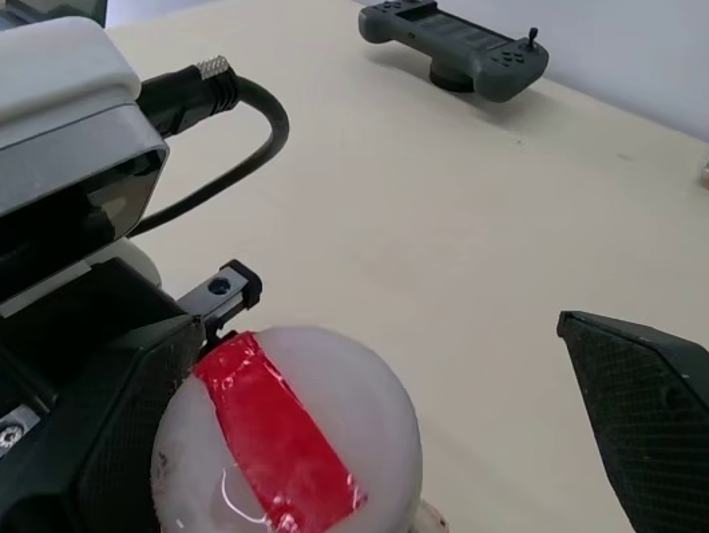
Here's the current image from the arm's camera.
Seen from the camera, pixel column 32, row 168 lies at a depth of 3.3 inches.
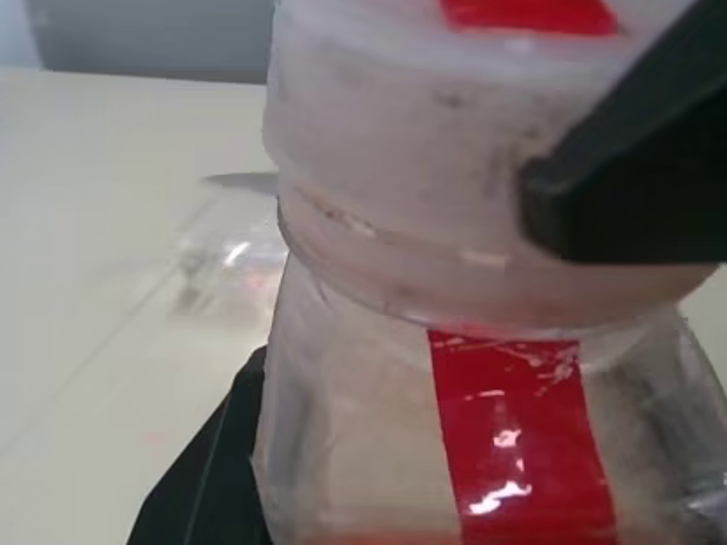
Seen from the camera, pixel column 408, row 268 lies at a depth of 2.2 inches.
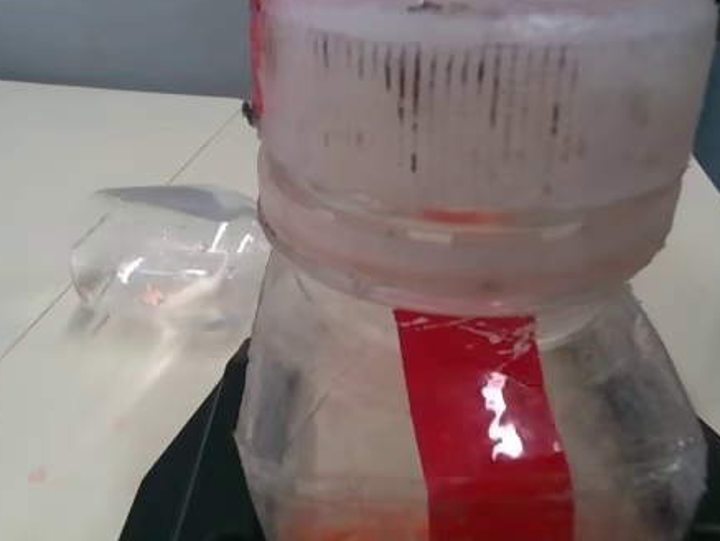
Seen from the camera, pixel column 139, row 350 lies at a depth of 12.2 inches.
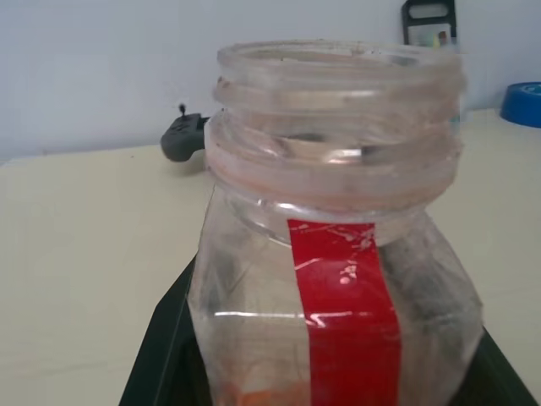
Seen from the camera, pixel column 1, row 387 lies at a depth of 8.3 inches.
